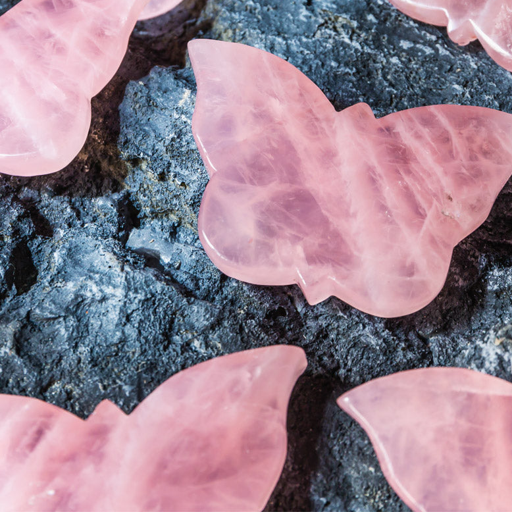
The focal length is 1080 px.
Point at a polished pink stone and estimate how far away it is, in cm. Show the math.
Location: (341, 181)
Edge pixels: (199, 150), (486, 216)
Size in the image = √((486 − 199)² + (216 − 150)²) = 294 px
Actual size ≈ 4.0 cm
Distance from the camera = focal length × actual size ÷ size in the image = 1080 × 4.0 ÷ 294 = 14.7 cm
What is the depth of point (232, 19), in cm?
16.8
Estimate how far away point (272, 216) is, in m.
0.144
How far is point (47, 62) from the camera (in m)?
0.153
